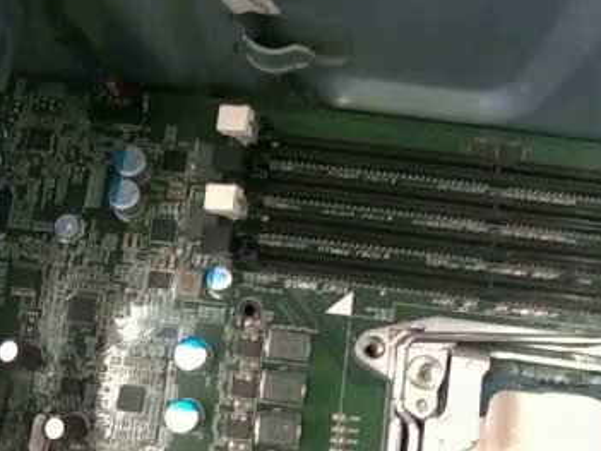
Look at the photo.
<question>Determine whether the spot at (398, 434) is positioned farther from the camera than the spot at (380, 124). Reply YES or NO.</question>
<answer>NO.</answer>
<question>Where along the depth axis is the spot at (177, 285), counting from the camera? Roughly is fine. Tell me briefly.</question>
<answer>It's about 174mm away.</answer>
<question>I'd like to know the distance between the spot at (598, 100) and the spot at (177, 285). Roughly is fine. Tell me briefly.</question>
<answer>It's about 116mm.</answer>
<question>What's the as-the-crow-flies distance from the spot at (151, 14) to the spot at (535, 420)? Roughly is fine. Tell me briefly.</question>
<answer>I get 131mm.</answer>
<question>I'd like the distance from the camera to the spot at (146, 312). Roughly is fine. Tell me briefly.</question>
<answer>It's 174mm away.</answer>
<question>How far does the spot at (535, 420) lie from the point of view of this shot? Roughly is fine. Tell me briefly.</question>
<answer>Somewhere near 162mm.</answer>
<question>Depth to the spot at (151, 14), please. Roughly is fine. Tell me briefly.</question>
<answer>Close to 157mm.</answer>
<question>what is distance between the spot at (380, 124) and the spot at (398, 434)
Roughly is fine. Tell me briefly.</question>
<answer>That's roughly 82mm.</answer>
